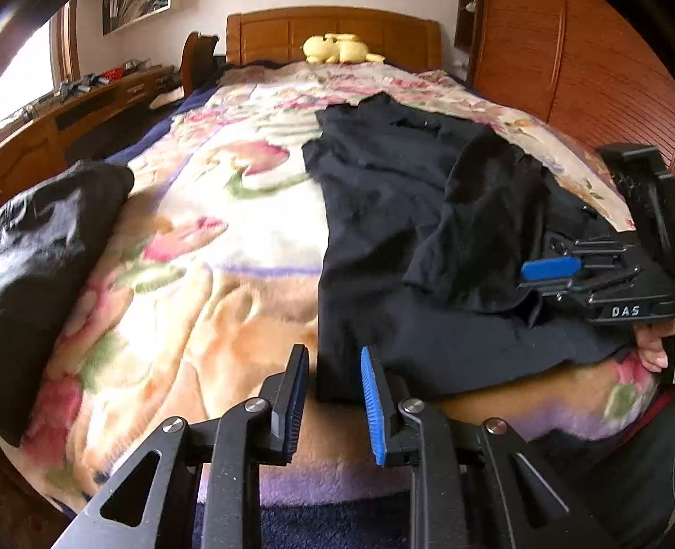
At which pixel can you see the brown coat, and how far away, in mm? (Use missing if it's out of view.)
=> missing
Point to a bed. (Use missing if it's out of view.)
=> 200,264
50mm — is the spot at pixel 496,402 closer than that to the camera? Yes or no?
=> no
